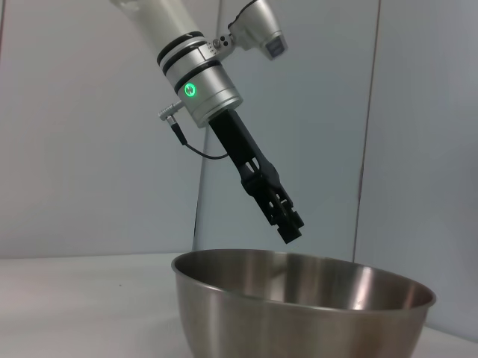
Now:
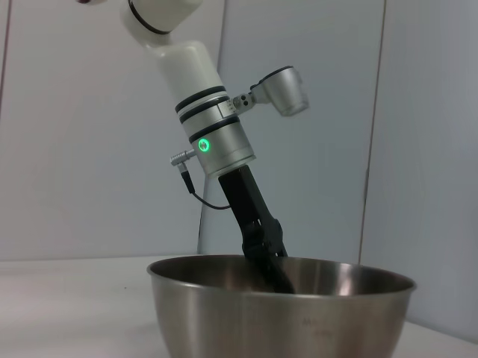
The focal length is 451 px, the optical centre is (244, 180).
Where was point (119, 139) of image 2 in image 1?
[113, 137]
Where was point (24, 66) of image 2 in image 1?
[17, 63]
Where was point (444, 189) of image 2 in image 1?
[438, 185]
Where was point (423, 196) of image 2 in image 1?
[417, 192]
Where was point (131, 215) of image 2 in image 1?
[126, 212]
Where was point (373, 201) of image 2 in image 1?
[368, 197]
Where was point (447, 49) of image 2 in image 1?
[440, 45]
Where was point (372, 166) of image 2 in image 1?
[366, 162]
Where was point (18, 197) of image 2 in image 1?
[12, 195]
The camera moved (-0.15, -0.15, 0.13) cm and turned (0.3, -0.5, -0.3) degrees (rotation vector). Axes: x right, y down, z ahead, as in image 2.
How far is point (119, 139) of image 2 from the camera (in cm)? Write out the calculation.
In image 1: (113, 137)
Lens distortion: small
With the camera's turn undone = (113, 137) rotated by (-0.3, 0.5, 0.3) degrees = (118, 139)
Disparity in x = 118 - 119 = -1 px, too small to triangulate
Estimated depth ≈ 77.7 cm
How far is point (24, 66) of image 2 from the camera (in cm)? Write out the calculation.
In image 1: (17, 63)
Lens distortion: small
With the camera's turn undone = (17, 63) rotated by (-0.3, 0.5, 0.3) degrees = (23, 65)
Disparity in x = 23 - 24 = -1 px, too small to triangulate
Estimated depth ≈ 68.5 cm
